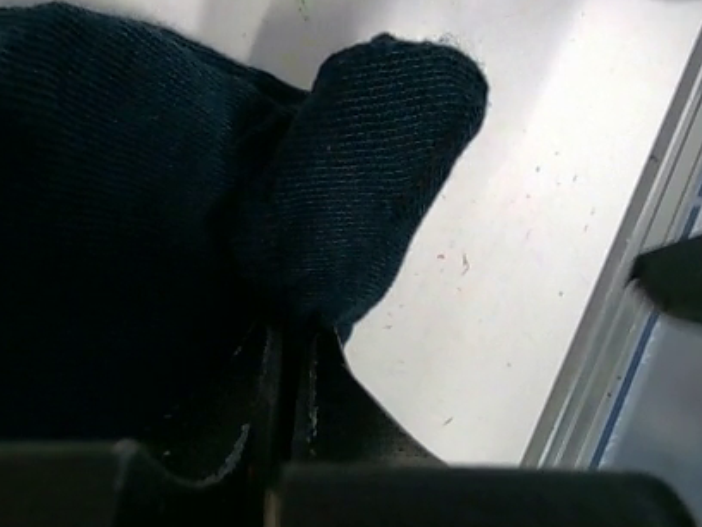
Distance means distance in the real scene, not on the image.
[INFO] distance between point (x=157, y=198) and point (x=539, y=391): 218 millimetres
[INFO] estimated depth of point (x=539, y=391): 291 millimetres
[INFO] point (x=443, y=33) camera range: 181 millimetres
[INFO] point (x=463, y=28) range from camera: 187 millimetres
[INFO] point (x=270, y=324) camera range: 135 millimetres
